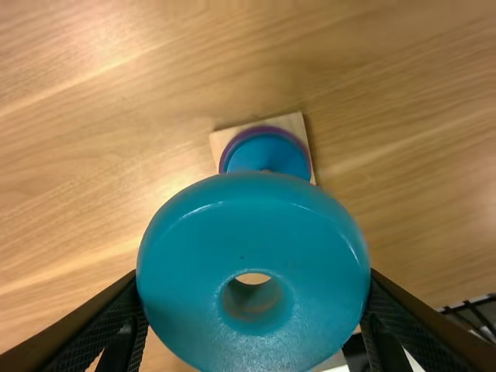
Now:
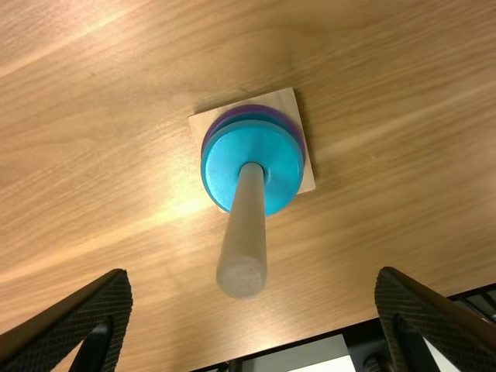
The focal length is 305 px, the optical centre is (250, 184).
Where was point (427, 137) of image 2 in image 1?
[417, 161]
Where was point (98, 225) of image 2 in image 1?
[117, 234]
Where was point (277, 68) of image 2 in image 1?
[286, 98]
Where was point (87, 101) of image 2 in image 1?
[116, 121]
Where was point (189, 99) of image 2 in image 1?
[208, 122]
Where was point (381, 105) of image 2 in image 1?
[376, 132]
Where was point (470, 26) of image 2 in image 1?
[450, 68]
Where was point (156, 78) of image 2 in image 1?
[179, 103]
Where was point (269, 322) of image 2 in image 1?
hidden
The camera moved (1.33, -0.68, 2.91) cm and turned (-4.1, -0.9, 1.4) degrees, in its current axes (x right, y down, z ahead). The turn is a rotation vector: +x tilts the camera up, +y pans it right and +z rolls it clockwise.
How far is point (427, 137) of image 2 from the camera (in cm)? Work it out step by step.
Match in image 1: (417, 161)
Lens distortion: small
With the camera's turn undone = (417, 161) rotated by (4.1, 0.9, -1.4) degrees = (424, 134)
Disparity in x = 424 - 427 = -3 px, too small to triangulate
Depth by eye ≈ 25.2 cm
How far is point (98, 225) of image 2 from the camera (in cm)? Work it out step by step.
Match in image 1: (117, 234)
Lens distortion: small
With the camera's turn undone = (117, 234) rotated by (4.1, 0.9, -1.4) degrees = (125, 215)
Disparity in x = 125 - 98 = 27 px
Pixels from centre = 125 - 250 = -125 px
Depth = (focal length × move right - pixels from centre × move ahead) / disparity = (305 × 1.33 - (-125) × 2.91) / 27 = (405.65 - (-363.75)) / 27 = 769.4 / 27 = 28.5 cm
